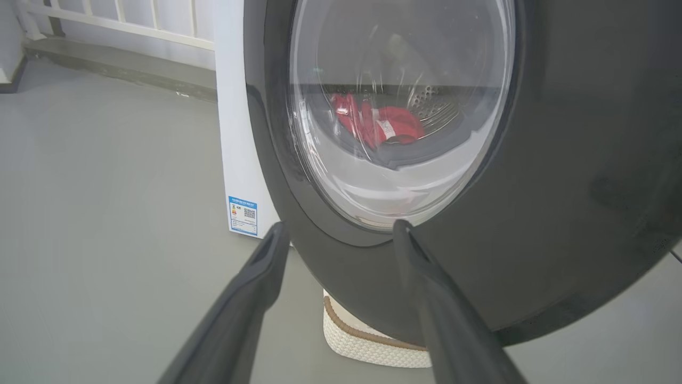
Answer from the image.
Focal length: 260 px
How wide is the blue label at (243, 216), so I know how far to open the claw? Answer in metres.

Roughly 0.07 m.

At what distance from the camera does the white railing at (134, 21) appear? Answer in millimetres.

Roughly 1012 mm.

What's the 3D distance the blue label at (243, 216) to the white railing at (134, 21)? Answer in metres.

Roughly 1.07 m.

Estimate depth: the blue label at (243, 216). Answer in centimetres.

Roughly 61 cm.

